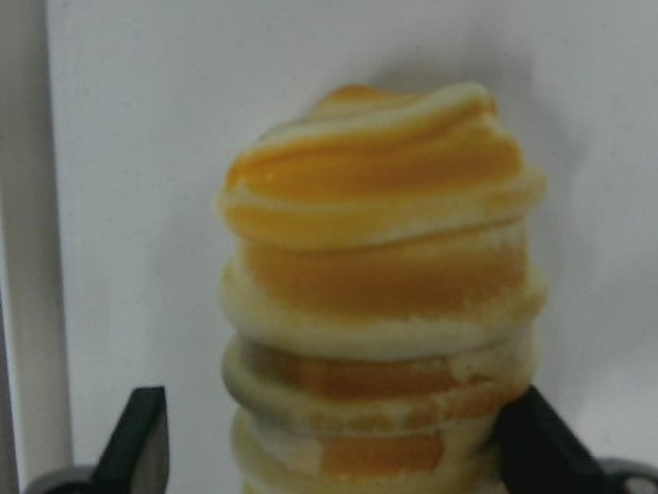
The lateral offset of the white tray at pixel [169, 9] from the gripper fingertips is 4 cm left.
